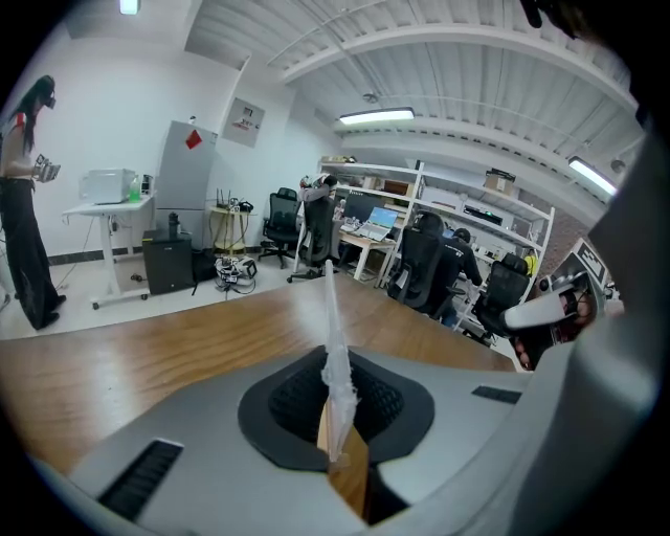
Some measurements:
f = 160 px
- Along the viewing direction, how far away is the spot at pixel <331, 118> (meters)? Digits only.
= 2.65
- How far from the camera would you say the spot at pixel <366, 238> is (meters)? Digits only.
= 1.79
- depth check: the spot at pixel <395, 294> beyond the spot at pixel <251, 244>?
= No.
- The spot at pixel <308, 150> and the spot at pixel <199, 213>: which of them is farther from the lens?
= spot at pixel <308, 150>
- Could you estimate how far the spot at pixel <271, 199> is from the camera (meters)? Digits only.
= 2.27
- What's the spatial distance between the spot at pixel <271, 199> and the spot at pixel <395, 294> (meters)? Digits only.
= 2.20
